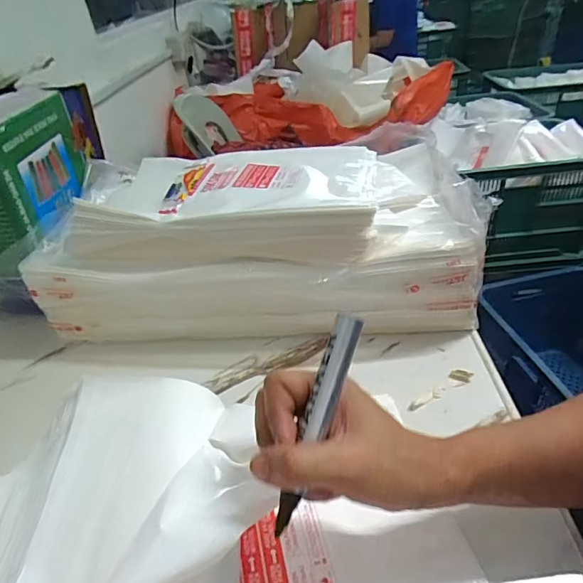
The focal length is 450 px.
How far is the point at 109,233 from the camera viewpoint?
1.494 feet

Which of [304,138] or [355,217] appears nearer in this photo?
[355,217]

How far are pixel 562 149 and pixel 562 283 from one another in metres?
0.367

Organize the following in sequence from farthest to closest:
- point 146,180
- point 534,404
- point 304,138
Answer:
1. point 304,138
2. point 534,404
3. point 146,180

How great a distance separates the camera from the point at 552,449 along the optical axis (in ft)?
0.862

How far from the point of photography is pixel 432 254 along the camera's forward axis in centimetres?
43.0

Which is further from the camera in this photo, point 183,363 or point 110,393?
point 183,363

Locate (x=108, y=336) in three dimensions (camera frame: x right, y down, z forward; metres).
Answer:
(-0.198, 0.049, 0.487)

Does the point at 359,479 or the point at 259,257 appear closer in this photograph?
the point at 359,479

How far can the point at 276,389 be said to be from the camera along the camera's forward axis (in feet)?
0.857

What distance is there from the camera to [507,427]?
0.928 ft

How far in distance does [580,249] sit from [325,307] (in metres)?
1.150

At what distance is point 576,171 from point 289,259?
3.458 feet

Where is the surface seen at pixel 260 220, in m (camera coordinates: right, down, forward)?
(-0.030, -0.068, 0.434)

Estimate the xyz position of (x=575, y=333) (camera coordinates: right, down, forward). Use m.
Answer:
(0.815, 0.121, 1.290)

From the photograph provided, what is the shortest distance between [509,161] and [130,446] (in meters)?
1.266

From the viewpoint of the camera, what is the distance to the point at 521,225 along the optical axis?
1247 mm

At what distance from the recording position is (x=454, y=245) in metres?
0.427

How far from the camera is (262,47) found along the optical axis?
148.1 centimetres

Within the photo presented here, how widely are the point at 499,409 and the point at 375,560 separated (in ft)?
0.557

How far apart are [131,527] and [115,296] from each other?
0.252 m

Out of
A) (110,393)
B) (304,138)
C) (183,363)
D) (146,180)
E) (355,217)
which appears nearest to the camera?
(110,393)

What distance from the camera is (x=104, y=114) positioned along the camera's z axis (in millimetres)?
1221
